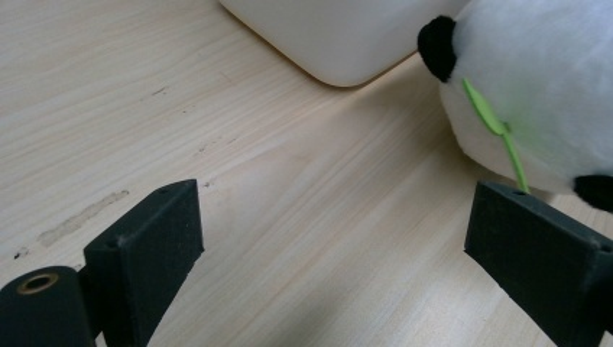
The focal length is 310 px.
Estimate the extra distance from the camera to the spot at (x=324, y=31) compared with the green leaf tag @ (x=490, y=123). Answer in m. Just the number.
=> 0.049
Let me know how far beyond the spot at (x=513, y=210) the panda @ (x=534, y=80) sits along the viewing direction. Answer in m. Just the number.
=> 0.058
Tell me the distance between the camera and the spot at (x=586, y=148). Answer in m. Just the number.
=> 0.133
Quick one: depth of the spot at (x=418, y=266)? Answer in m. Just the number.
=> 0.173
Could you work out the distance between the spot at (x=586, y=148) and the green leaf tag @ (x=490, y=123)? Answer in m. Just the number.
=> 0.038
